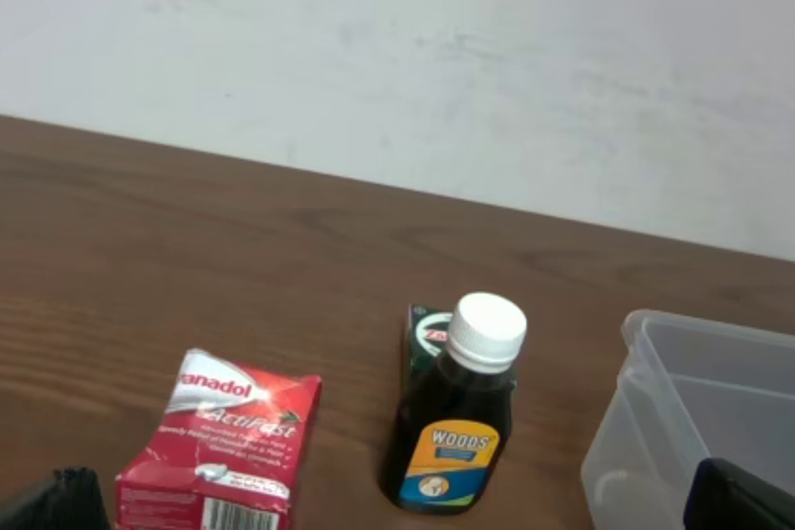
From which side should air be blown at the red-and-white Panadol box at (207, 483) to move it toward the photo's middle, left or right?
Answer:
Left.
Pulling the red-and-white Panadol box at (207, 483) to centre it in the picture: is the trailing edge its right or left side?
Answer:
Left.
